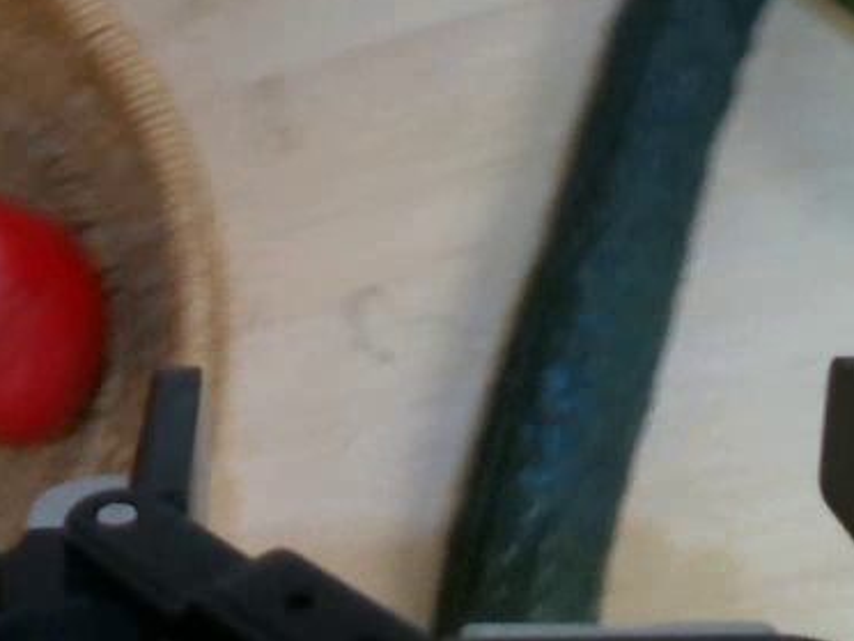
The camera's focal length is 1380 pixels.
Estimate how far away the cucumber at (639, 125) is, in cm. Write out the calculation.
Physical size ≈ 3.3 cm
Edge pixels: (585, 110), (713, 146)
Apparent size = √((713 - 585)² + (146 - 110)²) = 133 px
Distance from the camera = focal length × physical size / apparent size = 1380 × 3.3 / 133 = 34.2 cm
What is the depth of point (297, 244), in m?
0.394
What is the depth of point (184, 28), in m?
0.413
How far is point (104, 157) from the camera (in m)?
0.395
